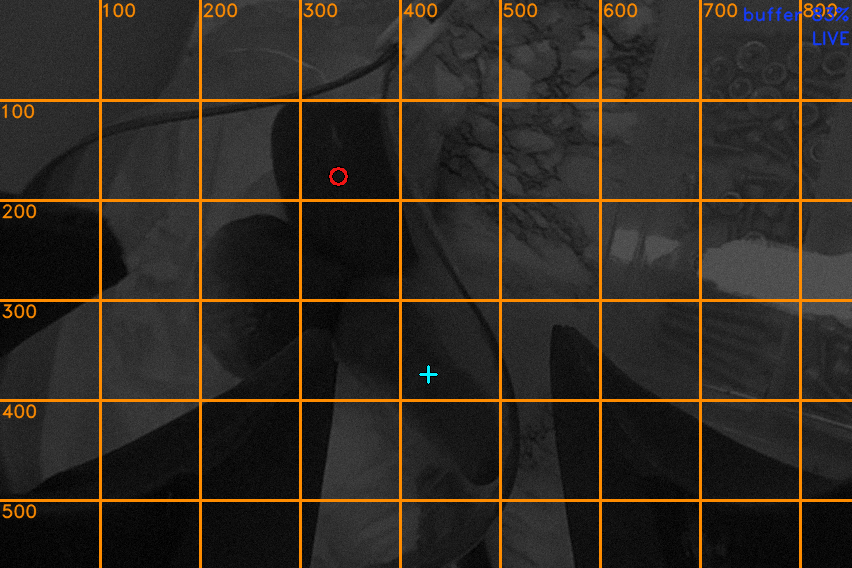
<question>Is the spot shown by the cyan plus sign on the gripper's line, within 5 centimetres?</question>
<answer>no</answer>
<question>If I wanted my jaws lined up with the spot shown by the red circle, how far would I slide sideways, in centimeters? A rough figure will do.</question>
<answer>left 5</answer>
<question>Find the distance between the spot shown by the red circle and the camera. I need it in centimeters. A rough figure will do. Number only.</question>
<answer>31</answer>
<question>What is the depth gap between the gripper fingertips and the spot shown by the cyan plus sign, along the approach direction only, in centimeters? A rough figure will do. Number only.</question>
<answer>4</answer>
